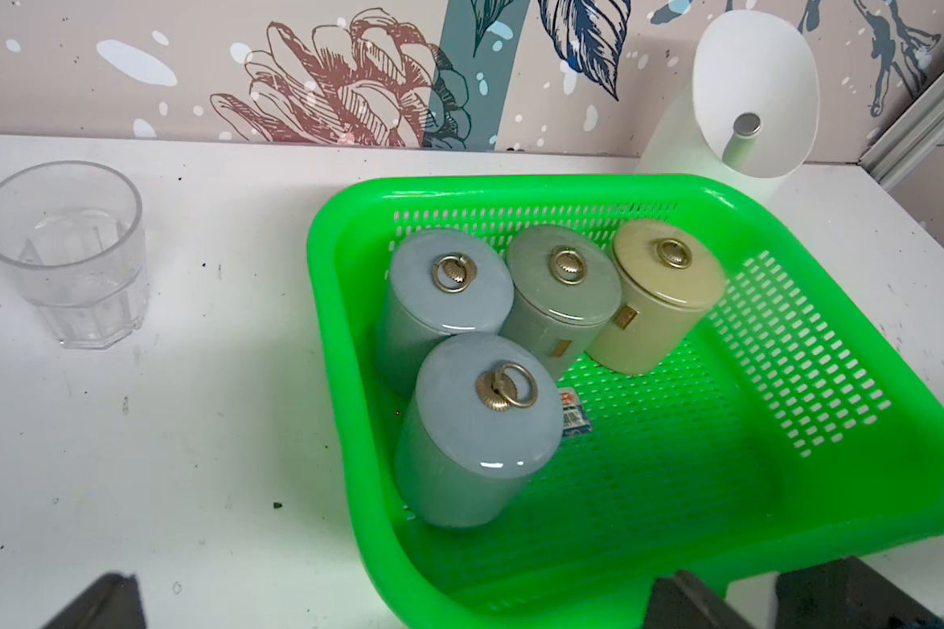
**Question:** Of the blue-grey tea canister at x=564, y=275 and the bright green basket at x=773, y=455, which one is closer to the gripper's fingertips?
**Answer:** the blue-grey tea canister

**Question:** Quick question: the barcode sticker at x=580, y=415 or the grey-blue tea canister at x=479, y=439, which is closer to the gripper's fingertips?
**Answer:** the grey-blue tea canister

